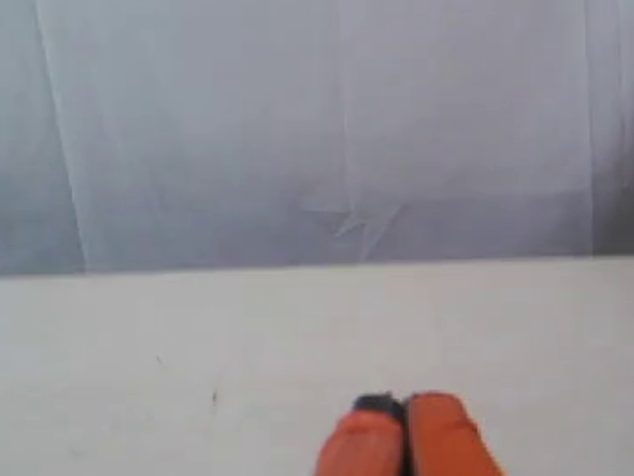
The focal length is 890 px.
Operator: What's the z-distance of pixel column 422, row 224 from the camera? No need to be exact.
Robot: Roughly 80 cm.
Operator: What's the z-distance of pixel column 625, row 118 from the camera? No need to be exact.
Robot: Roughly 75 cm.
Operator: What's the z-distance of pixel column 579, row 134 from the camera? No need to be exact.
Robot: Roughly 76 cm.
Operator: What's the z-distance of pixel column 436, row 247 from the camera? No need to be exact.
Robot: Roughly 81 cm.
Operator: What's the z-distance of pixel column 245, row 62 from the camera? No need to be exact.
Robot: Roughly 76 cm.
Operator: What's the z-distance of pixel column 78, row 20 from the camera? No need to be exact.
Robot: Roughly 76 cm.
